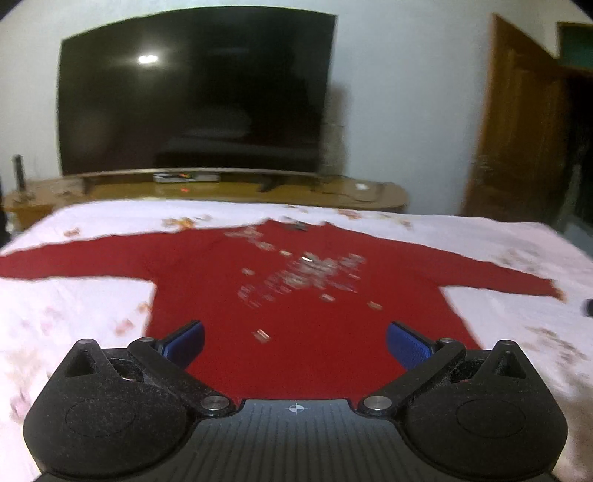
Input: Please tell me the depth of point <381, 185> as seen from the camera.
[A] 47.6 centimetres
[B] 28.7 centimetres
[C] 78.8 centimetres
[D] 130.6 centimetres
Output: [D] 130.6 centimetres
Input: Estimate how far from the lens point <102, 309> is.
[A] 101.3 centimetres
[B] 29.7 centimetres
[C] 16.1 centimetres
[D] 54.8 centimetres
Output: [B] 29.7 centimetres
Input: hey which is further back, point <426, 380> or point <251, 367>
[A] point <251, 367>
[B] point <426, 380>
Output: [A] point <251, 367>
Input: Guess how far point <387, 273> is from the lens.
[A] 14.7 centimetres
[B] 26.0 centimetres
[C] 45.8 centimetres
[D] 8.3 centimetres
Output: [C] 45.8 centimetres
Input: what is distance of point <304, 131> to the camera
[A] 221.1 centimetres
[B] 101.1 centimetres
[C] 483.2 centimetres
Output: [B] 101.1 centimetres
